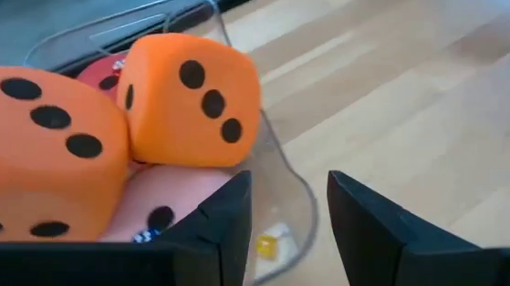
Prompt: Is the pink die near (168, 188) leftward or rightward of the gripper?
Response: left

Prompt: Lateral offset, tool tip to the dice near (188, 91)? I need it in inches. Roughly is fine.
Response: left 2

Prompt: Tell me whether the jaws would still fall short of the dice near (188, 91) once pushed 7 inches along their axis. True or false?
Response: false

